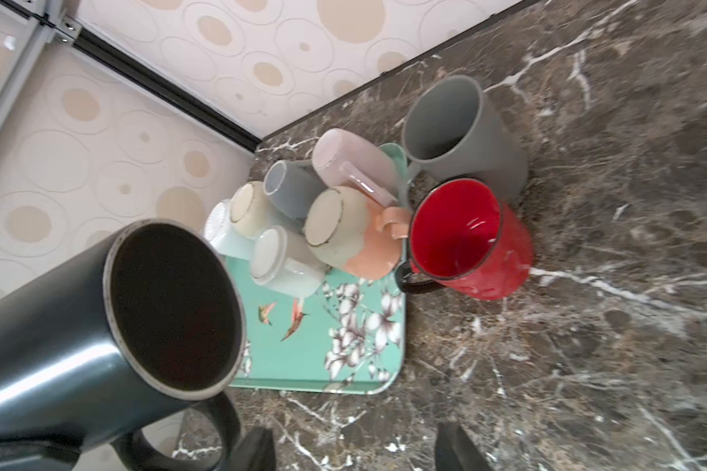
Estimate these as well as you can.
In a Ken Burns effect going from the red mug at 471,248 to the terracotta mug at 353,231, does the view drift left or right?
left
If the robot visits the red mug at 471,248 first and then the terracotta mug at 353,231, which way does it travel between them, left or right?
left
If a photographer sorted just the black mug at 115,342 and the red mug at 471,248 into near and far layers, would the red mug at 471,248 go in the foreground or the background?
the background
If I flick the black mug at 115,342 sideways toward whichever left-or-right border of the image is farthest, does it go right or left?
right
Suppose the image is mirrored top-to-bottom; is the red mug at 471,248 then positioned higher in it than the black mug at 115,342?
no
